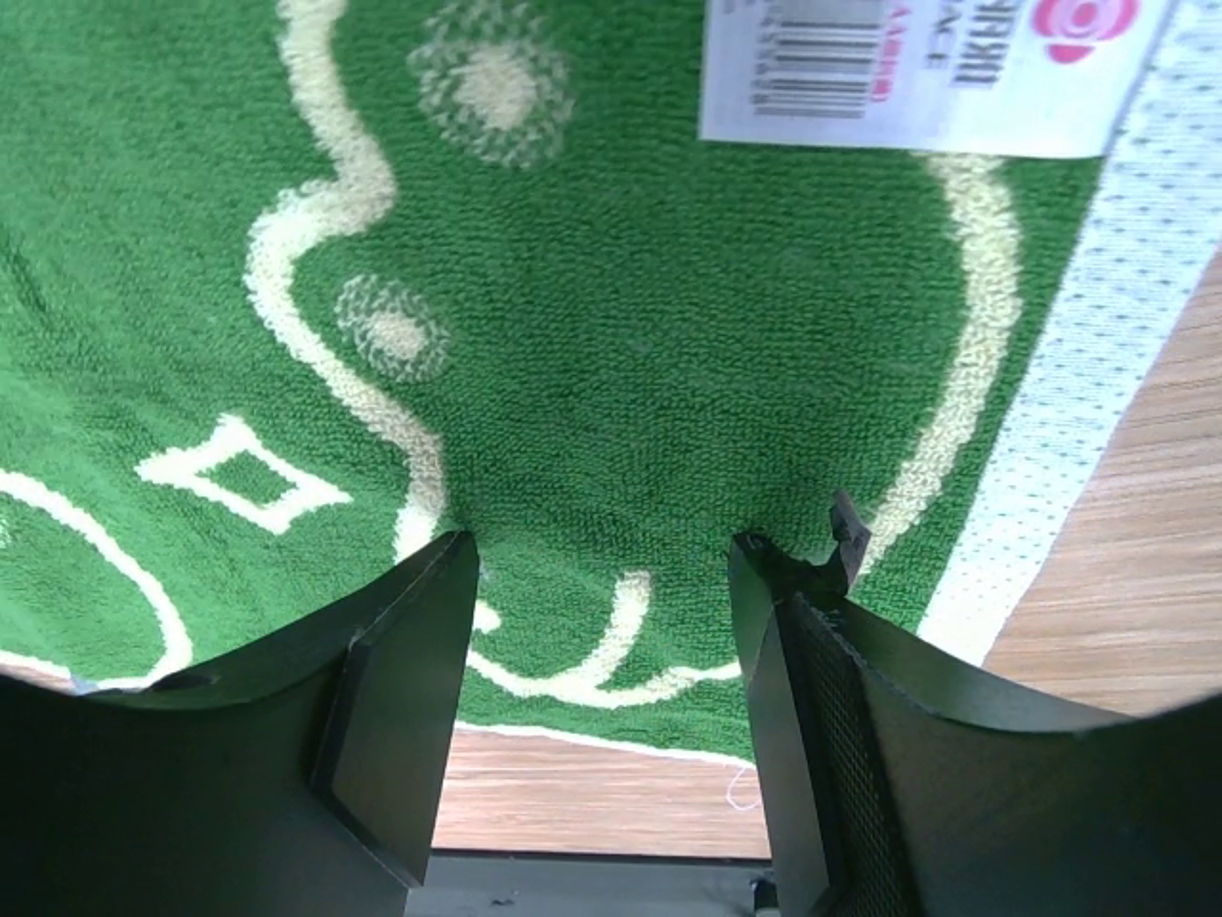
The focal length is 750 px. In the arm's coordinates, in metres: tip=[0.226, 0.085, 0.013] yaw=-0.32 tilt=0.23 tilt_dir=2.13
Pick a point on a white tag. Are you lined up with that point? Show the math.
White tag: pixel (1007, 77)
Going straight down, the gripper lands at: (603, 533)
Offset right in the picture ~ 0.047 m
Offset up in the picture ~ 0.089 m
Picture right, in the arm's axes = (cos(yaw), sin(yaw)) = (cos(-0.32), sin(-0.32)) = (0.949, -0.315)
Picture up, in the arm's axes = (-sin(yaw), cos(yaw)) = (0.315, 0.949)
Move = offset right * picture right + offset up * picture up = 0.047 * (0.949, -0.315) + 0.089 * (0.315, 0.949) = (0.073, 0.070) m
New position = tip + move = (0.226, 0.085) + (0.073, 0.070) = (0.299, 0.155) m
Distance to move = sqrt(0.073**2 + 0.070**2) = 0.101 m
Lined up (within 0.02 m)? 0.101 >= 0.02, so no
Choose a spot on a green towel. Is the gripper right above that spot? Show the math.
Green towel: pixel (371, 276)
Going straight down, the gripper lands at: (603, 533)
Offset right in the picture ~ -0.037 m
Offset up in the picture ~ 0.055 m
Picture right, in the arm's axes = (cos(yaw), sin(yaw)) = (cos(-0.32), sin(-0.32)) = (0.949, -0.315)
Picture up, in the arm's axes = (-sin(yaw), cos(yaw)) = (0.315, 0.949)
Move = offset right * picture right + offset up * picture up = -0.037 * (0.949, -0.315) + 0.055 * (0.315, 0.949) = (-0.018, 0.064) m
New position = tip + move = (0.226, 0.085) + (-0.018, 0.064) = (0.208, 0.149) m
Distance to move = sqrt((-0.018)**2 + 0.064**2) = 0.066 m
Lined up (within 0.02 m)? 0.066 >= 0.02, so no
